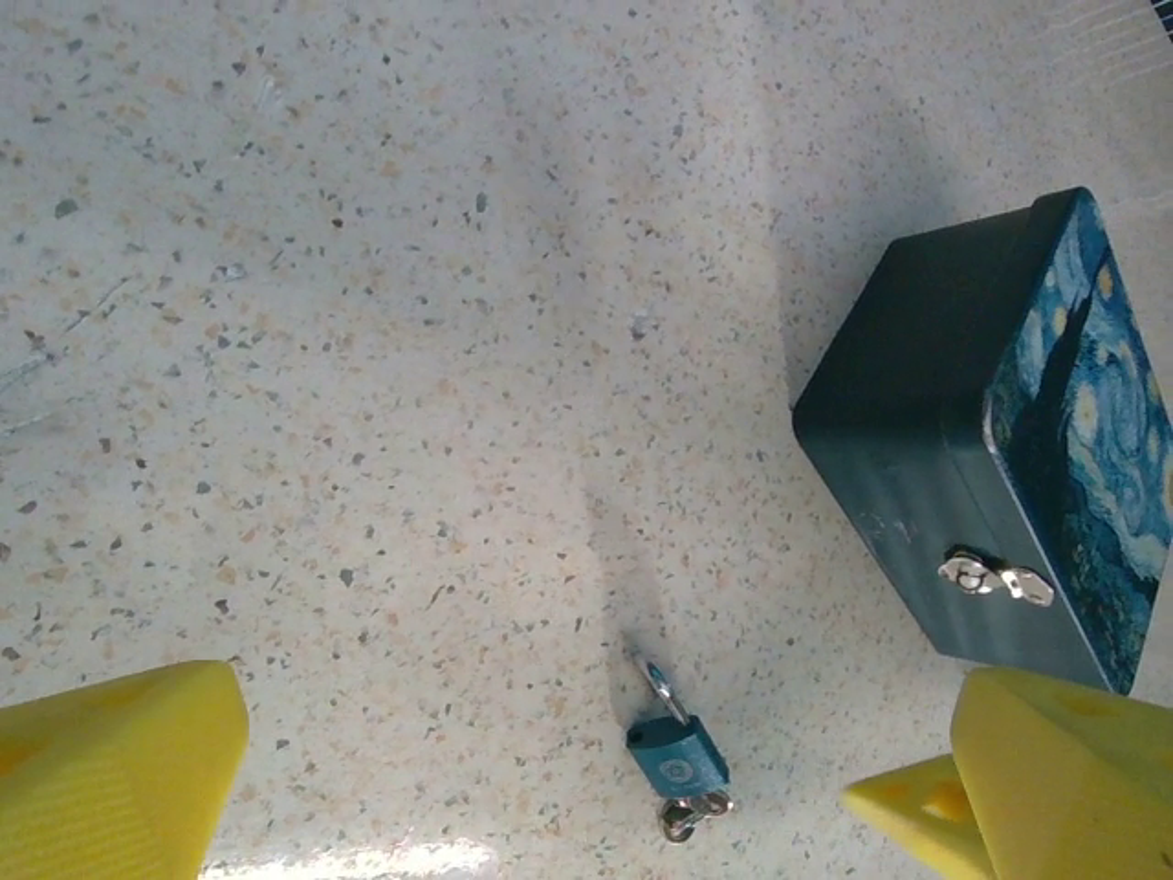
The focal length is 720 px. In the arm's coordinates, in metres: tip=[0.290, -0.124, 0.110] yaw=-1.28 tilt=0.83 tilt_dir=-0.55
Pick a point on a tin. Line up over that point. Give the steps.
Tin: at (990, 495)
Going straight down, the gripper lands at: (335, 593)
Gap right in the picture ≈ 0.192 m
Gap up in the picture ≈ 0.022 m
Picture right, in the arm's axes = (cos(yaw), sin(yaw)) = (cos(-1.28), sin(-1.28)) = (0.287, -0.958)
Picture up, in the arm's axes = (-sin(yaw), cos(yaw)) = (0.958, 0.287)
Move = gap right · picture right + gap up · picture up = 0.192 · (0.287, -0.958) + 0.022 · (0.958, 0.287) = (0.076, -0.178) m
Target = tip + move = (0.290, -0.124) + (0.076, -0.178) = (0.366, -0.302) m
Distance to move = √(0.076² + (-0.178)²) = 0.194 m
Already lined up (within 0.02 m)? 0.194 ≥ 0.02, so no
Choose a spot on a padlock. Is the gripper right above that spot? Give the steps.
Padlock: at (675, 752)
Going straight down, the gripper lands at: (335, 593)
Gap right in the picture ≈ 0.098 m
Gap up in the picture ≈ -0.055 m
Picture right, in the arm's axes = (cos(yaw), sin(yaw)) = (cos(-1.28), sin(-1.28)) = (0.287, -0.958)
Picture up, in the arm's axes = (-sin(yaw), cos(yaw)) = (0.958, 0.287)
Move = gap right · picture right + gap up · picture up = 0.098 · (0.287, -0.958) + (-0.055) · (0.958, 0.287) = (-0.025, -0.110) m
Target = tip + move = (0.290, -0.124) + (-0.025, -0.110) = (0.265, -0.234) m
Distance to move = √((-0.025)² + (-0.110)²) = 0.113 m
Lined up (within 0.02 m)? 0.113 ≥ 0.02, so no
